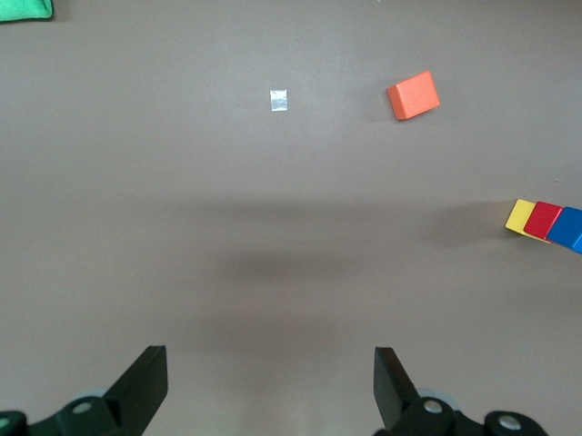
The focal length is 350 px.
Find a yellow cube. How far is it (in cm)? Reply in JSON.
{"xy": [522, 209], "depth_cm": 54.2}
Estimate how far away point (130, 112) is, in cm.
52.6
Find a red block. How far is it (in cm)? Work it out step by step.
Pixel: (544, 215)
Edges: (534, 235), (550, 204)
Span in the image = sqrt((550 - 534)**2 + (235 - 204)**2) = 35 px
Physical span ~ 4.9 cm
Distance from the camera = focal length * physical span / span in the image = 350 * 4.9 / 35 = 49.0 cm
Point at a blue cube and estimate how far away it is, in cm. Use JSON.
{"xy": [565, 233], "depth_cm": 45.2}
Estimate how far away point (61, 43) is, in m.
0.502
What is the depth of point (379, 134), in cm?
53.6
